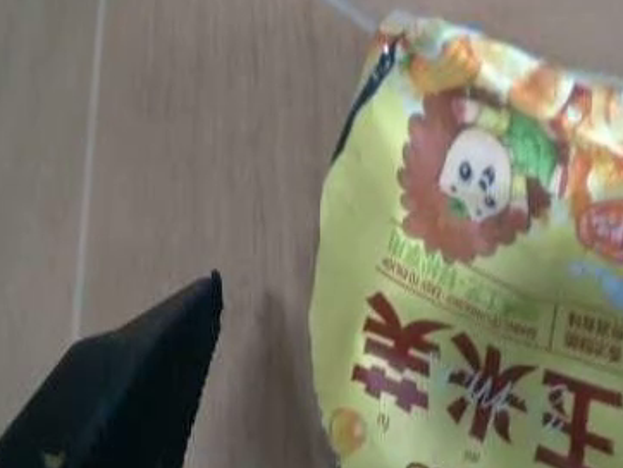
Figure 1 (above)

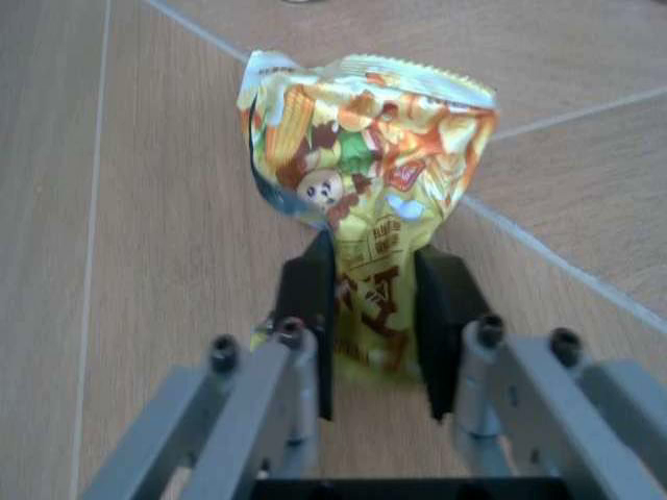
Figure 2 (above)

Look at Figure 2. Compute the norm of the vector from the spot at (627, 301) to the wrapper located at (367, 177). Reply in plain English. From the spot at (627, 301) to the wrapper located at (367, 177) it is 4.3 inches.
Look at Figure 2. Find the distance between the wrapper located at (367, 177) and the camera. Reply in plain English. In camera coordinates, the wrapper located at (367, 177) has a depth of 4.6 inches.
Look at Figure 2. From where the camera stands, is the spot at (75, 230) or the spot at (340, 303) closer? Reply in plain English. Between the spot at (75, 230) and the spot at (340, 303), the one closer to the camera is the spot at (340, 303).
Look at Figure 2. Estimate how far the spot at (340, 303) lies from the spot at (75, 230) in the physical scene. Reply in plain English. The straight-line distance between the spot at (75, 230) and the spot at (340, 303) is 5.3 inches.
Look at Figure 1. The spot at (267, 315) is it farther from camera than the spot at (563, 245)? Yes.
